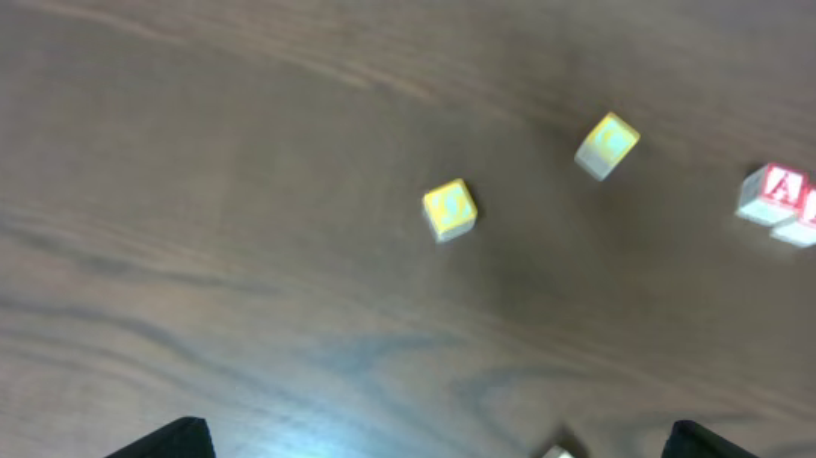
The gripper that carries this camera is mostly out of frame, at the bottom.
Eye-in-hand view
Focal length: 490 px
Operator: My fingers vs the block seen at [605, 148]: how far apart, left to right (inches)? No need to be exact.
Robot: 5 inches right
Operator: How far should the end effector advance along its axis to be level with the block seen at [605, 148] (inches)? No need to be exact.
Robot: approximately 11 inches
